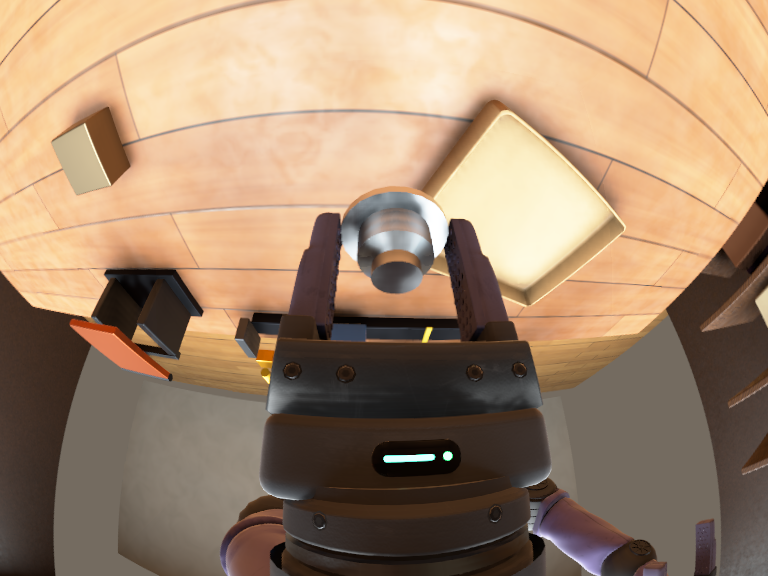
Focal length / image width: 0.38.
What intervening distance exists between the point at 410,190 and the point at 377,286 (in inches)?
1.59

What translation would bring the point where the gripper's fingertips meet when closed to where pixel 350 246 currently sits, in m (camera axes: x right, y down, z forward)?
(-0.020, 0.007, 0.004)

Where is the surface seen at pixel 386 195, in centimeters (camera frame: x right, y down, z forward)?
(0.1, -3.6, 10.9)

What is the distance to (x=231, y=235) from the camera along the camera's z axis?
0.28m

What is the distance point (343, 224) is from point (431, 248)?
3.9cm

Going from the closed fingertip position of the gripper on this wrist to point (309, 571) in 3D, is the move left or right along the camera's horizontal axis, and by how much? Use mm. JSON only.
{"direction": "left", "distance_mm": 19}

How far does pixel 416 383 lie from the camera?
65mm

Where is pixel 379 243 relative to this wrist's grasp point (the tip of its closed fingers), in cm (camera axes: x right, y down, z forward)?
(-0.6, 1.0, -1.9)

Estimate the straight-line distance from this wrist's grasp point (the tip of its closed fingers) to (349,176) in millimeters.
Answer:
127

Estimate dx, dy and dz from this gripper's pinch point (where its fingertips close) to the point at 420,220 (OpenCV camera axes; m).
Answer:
(0.010, -0.001, -0.013)

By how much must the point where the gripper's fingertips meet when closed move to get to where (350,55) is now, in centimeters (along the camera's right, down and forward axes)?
(-2.7, -12.9, 2.3)

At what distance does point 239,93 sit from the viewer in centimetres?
16.3

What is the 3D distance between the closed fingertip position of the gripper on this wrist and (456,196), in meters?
0.14

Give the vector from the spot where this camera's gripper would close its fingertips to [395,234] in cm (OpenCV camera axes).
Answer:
(-0.1, 0.7, -2.1)

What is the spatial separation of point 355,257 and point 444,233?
1.70 inches

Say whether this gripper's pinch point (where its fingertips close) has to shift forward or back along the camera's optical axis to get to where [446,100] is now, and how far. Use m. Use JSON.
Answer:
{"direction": "forward", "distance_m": 0.049}

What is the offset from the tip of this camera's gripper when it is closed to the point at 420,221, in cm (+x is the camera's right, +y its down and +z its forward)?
(1.0, 0.0, -1.3)

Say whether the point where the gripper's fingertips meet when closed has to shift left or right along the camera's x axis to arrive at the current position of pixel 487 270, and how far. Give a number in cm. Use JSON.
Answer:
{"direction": "right", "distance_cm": 3.4}

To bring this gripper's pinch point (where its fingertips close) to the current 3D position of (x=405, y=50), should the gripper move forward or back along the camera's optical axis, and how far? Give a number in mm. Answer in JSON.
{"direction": "forward", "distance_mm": 20}

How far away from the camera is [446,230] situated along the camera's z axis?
0.12 m
